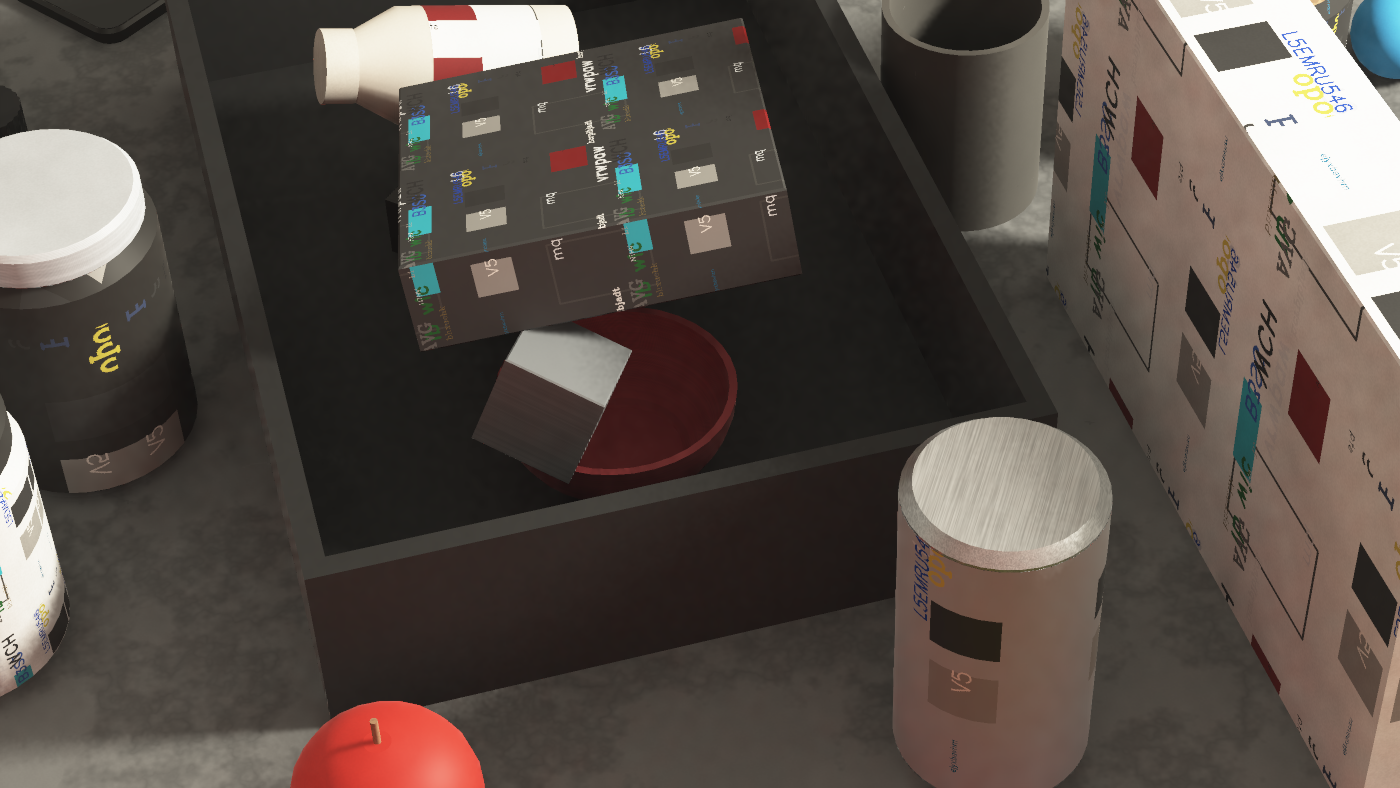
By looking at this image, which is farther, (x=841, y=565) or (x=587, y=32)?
(x=587, y=32)

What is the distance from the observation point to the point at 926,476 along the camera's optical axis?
2.834 feet

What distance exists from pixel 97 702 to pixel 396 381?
0.18 m

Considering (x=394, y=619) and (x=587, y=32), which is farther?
(x=587, y=32)

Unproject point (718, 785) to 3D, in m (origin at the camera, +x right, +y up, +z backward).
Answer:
(0.006, -0.131, -0.933)

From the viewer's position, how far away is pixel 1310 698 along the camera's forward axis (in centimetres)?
92.4

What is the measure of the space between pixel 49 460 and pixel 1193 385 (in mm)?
415

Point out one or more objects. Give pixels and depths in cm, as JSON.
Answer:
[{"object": "jar", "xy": [87, 314], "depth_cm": 97.8}, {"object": "can", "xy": [998, 603], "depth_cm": 85.0}]

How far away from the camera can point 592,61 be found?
1068mm

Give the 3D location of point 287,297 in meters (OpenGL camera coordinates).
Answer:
(-0.165, 0.039, -1.113)

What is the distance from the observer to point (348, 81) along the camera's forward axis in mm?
1100

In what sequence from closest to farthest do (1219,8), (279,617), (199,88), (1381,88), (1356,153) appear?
(1356,153)
(1219,8)
(279,617)
(199,88)
(1381,88)

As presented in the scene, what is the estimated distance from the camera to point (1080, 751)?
3.036 ft

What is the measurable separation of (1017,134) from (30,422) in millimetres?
398

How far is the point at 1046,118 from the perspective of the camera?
3.886 feet

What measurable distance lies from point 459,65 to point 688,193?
17.8 centimetres

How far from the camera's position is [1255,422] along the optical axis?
921 mm

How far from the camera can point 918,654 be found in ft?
2.91
